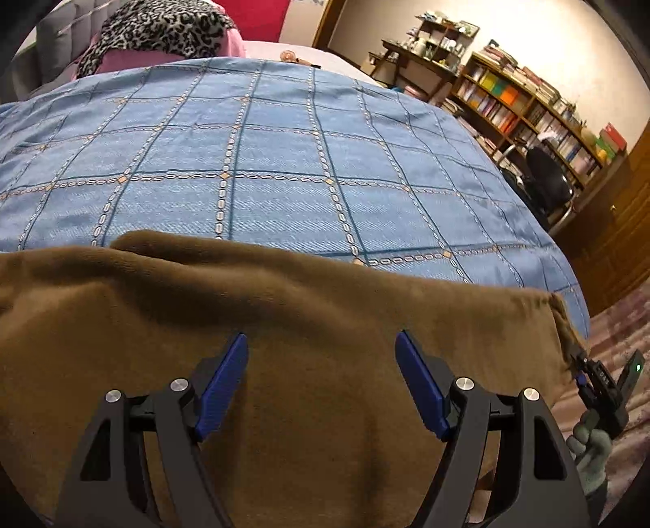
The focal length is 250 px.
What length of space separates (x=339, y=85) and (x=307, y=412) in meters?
0.66

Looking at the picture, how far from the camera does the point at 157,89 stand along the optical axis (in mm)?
324

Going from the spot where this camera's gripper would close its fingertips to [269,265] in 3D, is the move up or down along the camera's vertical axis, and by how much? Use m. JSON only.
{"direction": "up", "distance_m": 0.036}

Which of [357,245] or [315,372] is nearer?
[315,372]

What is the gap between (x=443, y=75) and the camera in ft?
5.63

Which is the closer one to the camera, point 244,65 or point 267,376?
point 267,376

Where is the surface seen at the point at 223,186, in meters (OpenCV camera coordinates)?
(-0.106, -0.087, 0.243)

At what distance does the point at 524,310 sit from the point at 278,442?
322 millimetres

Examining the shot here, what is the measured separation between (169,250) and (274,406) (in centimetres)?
11.2

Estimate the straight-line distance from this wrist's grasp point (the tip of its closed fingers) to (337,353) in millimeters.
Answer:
29

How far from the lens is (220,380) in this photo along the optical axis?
7.9cm

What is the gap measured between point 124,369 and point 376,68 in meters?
3.76

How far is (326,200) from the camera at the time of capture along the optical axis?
10.98 inches

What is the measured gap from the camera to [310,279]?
0.16 meters

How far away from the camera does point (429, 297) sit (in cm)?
19.9

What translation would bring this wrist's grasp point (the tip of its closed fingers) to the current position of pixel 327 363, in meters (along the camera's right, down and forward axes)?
(0.004, 0.024, 0.014)

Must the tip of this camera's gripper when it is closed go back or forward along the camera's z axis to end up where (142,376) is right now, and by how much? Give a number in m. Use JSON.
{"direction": "back", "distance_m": 0.026}

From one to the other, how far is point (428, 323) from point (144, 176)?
1.081 feet

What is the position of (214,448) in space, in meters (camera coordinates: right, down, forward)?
(-0.058, 0.098, 0.099)

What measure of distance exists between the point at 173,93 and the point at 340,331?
0.52 metres

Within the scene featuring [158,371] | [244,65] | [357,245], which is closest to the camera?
[158,371]

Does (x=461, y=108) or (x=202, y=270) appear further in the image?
(x=461, y=108)

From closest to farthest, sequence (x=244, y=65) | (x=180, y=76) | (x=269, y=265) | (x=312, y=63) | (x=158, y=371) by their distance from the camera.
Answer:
(x=158, y=371)
(x=269, y=265)
(x=180, y=76)
(x=244, y=65)
(x=312, y=63)

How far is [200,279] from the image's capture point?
0.13 m

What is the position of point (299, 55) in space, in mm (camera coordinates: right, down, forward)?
(-178, -1678, 1431)

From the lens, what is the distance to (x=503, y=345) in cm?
20.9

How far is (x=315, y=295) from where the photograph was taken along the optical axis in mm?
159
